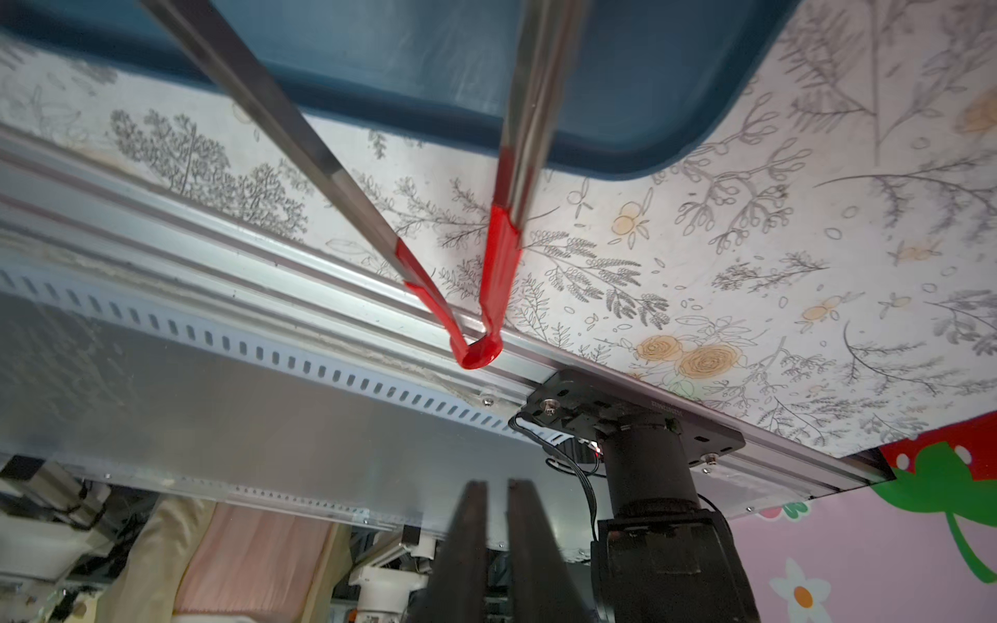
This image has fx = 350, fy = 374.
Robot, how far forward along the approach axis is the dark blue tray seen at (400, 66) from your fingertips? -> 3.4 inches
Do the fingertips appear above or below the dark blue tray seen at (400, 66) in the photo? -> below
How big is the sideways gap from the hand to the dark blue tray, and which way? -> 1.4 inches left
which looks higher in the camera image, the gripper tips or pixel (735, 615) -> the gripper tips
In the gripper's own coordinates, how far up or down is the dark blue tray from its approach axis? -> 4.1 inches up
